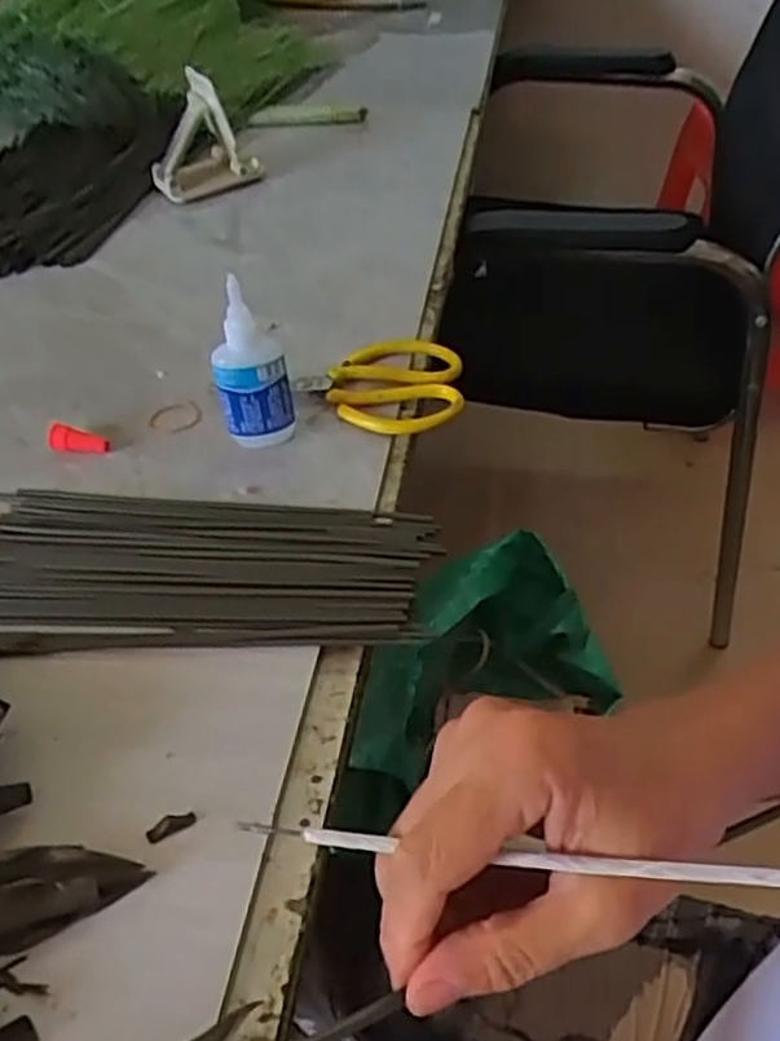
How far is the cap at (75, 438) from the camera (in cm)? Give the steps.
Edge pixels: (47, 433), (109, 451)
True size: about 4.6 cm
Size in pixels = sqrt((109 - 47)^2 + (451 - 433)^2) = 65 px
Focal length: about 850 px
Depth = focal length * true size / size in pixels = 850 * 4.6 / 65 = 60.2 cm
